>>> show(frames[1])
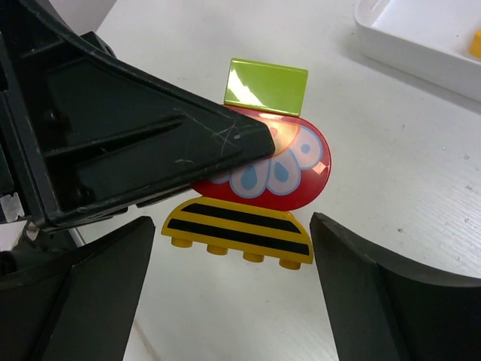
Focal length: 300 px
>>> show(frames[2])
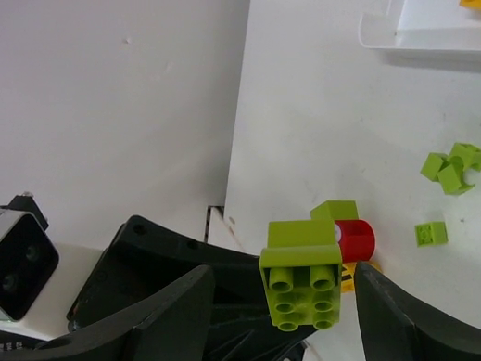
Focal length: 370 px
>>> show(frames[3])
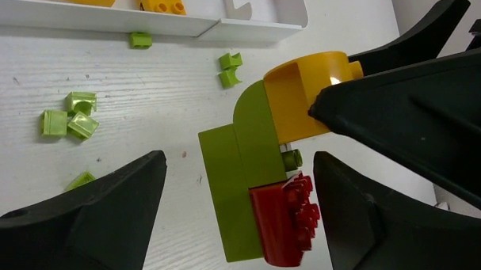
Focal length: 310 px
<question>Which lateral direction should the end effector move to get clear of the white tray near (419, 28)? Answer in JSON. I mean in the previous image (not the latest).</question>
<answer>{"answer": "left"}</answer>
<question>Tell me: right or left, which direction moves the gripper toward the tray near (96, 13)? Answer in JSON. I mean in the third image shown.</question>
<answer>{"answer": "left"}</answer>
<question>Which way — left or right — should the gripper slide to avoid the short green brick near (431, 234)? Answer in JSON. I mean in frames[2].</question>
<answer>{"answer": "left"}</answer>
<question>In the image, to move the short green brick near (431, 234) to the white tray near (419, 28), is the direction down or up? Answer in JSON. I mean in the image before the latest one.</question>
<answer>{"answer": "up"}</answer>
